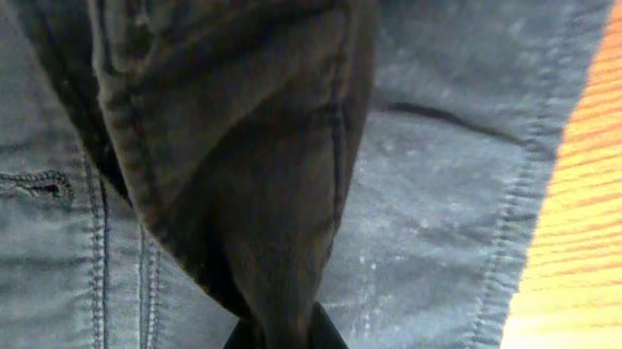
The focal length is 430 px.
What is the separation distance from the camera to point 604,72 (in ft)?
0.509

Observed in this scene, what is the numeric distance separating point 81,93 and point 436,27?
118 millimetres

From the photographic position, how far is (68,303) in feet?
0.531

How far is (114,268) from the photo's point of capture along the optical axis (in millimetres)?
158

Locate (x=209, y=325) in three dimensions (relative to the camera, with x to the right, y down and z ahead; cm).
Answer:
(-4.0, 5.9, 16.5)

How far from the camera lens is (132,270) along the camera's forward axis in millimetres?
158

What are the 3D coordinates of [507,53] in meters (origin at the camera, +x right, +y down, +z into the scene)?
(0.064, -0.040, 0.145)

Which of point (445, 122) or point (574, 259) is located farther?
point (574, 259)

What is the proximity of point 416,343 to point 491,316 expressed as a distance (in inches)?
1.26

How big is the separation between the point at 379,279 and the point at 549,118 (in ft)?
0.272

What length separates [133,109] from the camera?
13.4 cm

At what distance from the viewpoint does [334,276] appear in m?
0.159

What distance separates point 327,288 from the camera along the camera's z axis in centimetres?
16.0

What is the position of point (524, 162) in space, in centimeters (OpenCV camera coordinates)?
(7.6, -0.4, 15.9)

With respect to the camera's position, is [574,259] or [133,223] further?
[574,259]

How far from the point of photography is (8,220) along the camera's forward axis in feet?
0.504

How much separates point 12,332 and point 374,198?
0.153 meters

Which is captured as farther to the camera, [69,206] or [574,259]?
[574,259]

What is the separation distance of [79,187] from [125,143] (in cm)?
3.0

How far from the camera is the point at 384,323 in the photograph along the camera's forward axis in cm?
16.9

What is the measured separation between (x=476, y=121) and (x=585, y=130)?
4.4 centimetres
